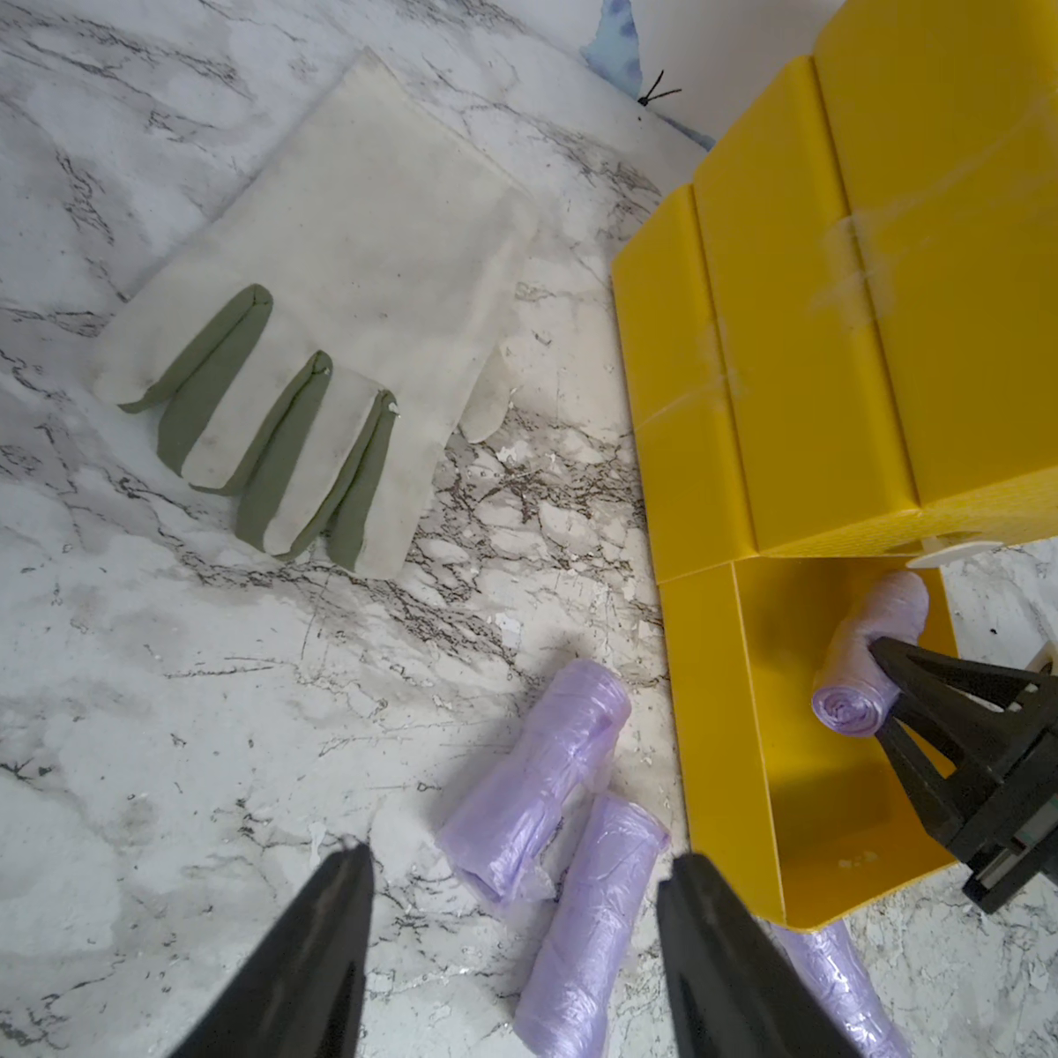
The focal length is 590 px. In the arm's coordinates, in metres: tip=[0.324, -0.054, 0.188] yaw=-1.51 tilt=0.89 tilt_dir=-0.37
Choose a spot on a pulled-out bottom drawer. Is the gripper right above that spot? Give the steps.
Pulled-out bottom drawer: at (839, 826)
Where the gripper would land: (314, 799)
Error right in the picture ≈ 0.310 m
Error up in the picture ≈ -0.024 m
Picture right, in the arm's axes = (cos(yaw), sin(yaw)) = (cos(-1.51), sin(-1.51)) = (0.061, -0.998)
Picture up, in the arm's axes = (-sin(yaw), cos(yaw)) = (0.998, 0.061)
Move = error right * picture right + error up * picture up = 0.310 * (0.061, -0.998) + (-0.024) * (0.998, 0.061) = (-0.005, -0.311) m
New position = tip + move = (0.324, -0.054) + (-0.005, -0.311) = (0.319, -0.365) m
Length of the move = sqrt((-0.005)^2 + (-0.311)^2) = 0.311 m
Lined up (within 0.02 m)? 0.311 >= 0.02, so no
